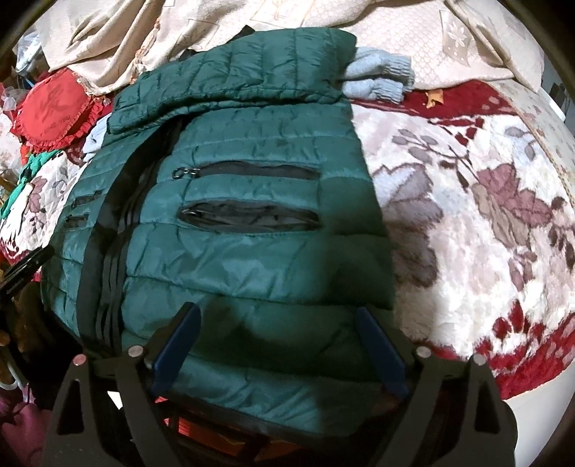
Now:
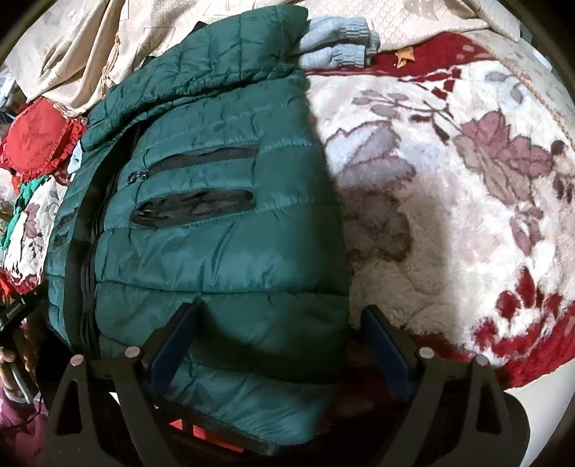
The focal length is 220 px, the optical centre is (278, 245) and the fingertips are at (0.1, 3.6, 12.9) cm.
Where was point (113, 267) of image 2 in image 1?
[156, 263]
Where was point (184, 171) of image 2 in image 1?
[246, 180]
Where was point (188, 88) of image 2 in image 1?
[238, 92]
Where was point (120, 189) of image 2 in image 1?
[161, 181]
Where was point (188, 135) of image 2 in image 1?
[247, 143]
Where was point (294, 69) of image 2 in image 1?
[341, 97]
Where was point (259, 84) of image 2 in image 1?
[311, 106]
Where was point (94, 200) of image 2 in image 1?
[125, 187]
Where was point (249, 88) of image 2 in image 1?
[301, 107]
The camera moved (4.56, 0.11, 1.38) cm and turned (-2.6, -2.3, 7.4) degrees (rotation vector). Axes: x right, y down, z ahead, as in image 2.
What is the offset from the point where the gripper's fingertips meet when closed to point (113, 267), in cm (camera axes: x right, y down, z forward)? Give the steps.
Match in image 1: (156, 263)
Lens distortion: too large to triangulate
Estimated depth ≈ 13.9 cm
Right of the camera ≈ -13.1 cm
Down from the camera ≈ 1.7 cm
Offset = (right, down, depth) − fingertips = (-13.1, 1.7, 13.9) − (0.1, 3.6, 12.9) = (-13.2, -1.9, 1.0) cm
Between the fingers? no
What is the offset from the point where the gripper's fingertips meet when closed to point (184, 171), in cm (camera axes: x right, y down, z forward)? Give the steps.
Match in image 1: (246, 180)
Lens distortion: too large to triangulate
Estimated depth ≈ 15.0 cm
Right of the camera ≈ -7.1 cm
Down from the camera ≈ -5.6 cm
Offset = (right, down, depth) − fingertips = (-7.1, -5.6, 15.0) − (0.1, 3.6, 12.9) = (-7.2, -9.2, 2.1) cm
Between the fingers? no
